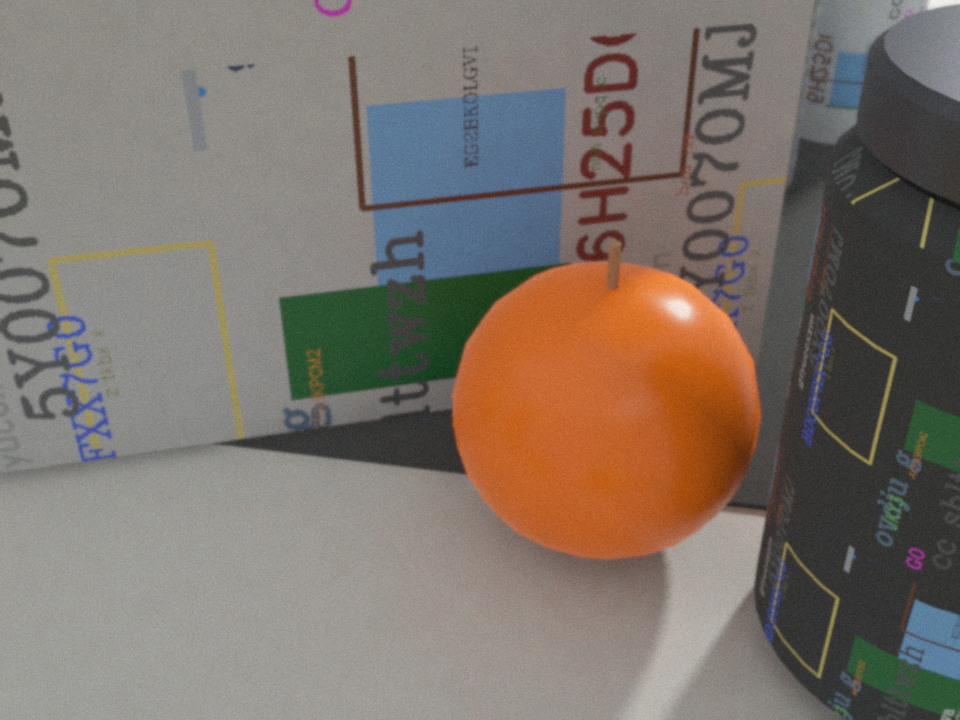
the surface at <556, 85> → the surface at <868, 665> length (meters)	0.141
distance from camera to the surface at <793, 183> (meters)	0.422
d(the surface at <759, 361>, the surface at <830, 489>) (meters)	0.131
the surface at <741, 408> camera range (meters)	0.229
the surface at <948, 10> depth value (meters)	0.189
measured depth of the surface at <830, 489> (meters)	0.194
